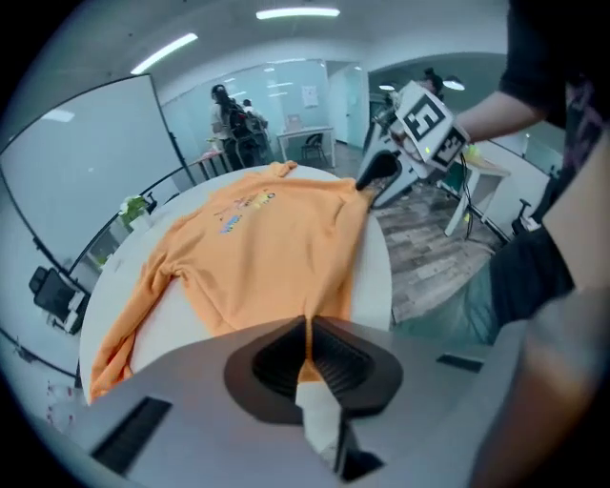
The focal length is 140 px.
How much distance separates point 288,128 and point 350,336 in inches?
118.16

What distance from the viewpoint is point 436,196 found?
1.55 metres

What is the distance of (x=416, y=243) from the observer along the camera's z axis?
109.9cm

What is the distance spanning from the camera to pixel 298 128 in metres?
2.16

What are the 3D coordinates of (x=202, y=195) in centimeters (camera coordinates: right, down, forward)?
(-41.5, -20.4, 48.9)

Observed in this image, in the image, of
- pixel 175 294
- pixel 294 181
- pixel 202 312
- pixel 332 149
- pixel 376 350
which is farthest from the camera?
pixel 332 149

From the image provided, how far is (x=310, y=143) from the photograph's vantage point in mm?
2638

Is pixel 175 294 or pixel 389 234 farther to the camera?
pixel 389 234

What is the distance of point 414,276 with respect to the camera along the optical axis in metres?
0.91

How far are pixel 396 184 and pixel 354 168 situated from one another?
276.3 centimetres

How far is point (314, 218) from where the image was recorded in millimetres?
229

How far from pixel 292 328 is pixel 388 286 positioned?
0.12 meters

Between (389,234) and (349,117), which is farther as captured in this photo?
(349,117)

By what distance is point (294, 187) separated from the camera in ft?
1.13

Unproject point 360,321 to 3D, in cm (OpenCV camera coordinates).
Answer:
(5.9, 8.0, 13.7)

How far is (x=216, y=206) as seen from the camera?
0.35 metres

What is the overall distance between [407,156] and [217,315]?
0.34m

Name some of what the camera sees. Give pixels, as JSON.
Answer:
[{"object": "potted plant", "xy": [133, 208]}]
